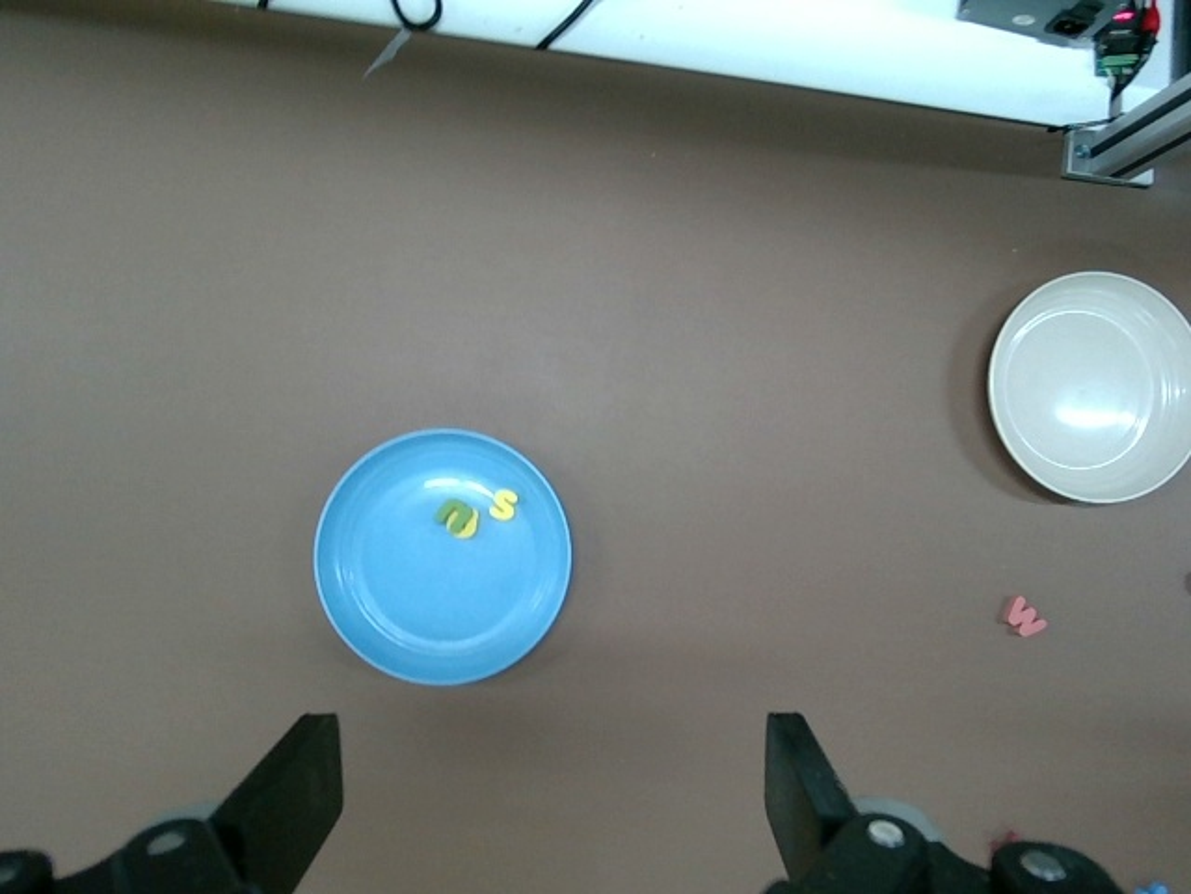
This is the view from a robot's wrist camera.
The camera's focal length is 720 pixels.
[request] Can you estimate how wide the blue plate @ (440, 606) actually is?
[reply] 19.7cm
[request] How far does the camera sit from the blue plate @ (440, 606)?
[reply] 57.3cm
